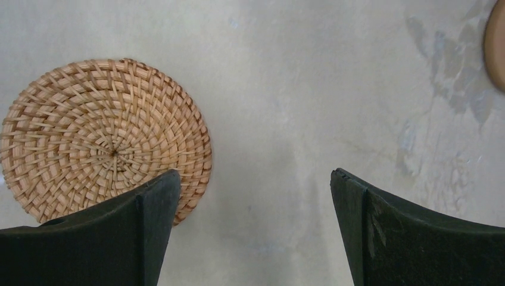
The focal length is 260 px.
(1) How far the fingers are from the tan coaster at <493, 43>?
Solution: The fingertips are 8 inches from the tan coaster at <493, 43>.
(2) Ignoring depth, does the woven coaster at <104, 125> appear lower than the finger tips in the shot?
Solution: No.
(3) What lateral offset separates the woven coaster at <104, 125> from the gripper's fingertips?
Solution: For the woven coaster at <104, 125>: 3 inches left.
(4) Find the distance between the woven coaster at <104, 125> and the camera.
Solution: Approximately 6 inches.
